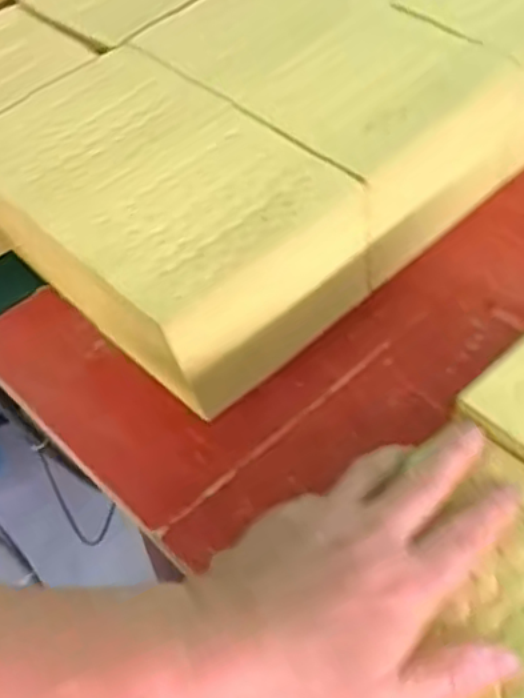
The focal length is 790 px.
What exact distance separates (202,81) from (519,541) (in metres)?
0.378

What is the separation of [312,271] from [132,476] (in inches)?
6.98

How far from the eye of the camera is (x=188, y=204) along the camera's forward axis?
1.625 feet

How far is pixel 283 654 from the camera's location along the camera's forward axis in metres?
0.287

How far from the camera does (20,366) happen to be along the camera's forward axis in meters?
0.571

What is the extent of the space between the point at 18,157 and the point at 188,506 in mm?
257

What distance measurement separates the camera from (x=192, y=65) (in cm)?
58.3

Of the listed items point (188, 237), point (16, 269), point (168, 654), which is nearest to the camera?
point (168, 654)

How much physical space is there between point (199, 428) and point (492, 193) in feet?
1.037

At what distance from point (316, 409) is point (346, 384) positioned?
1.13 inches

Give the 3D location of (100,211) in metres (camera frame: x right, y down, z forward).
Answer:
(-0.100, -0.085, 0.488)

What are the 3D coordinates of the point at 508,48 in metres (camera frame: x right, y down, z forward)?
(0.172, -0.210, 0.580)

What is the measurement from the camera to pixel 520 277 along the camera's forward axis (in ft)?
2.001

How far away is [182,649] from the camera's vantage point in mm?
287

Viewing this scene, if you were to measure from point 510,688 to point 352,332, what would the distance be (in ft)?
0.977

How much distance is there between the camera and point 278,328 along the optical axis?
20.67 inches

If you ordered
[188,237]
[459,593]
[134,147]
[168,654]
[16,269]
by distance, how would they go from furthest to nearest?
[16,269] → [134,147] → [188,237] → [459,593] → [168,654]

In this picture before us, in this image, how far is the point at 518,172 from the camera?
2.218 feet

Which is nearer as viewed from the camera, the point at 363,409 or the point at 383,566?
the point at 383,566

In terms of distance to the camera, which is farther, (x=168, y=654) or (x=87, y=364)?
(x=87, y=364)

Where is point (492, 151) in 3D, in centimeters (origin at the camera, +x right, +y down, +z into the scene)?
(17.3, -14.8, 61.8)

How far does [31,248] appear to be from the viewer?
0.524m

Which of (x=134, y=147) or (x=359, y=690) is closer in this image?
(x=359, y=690)
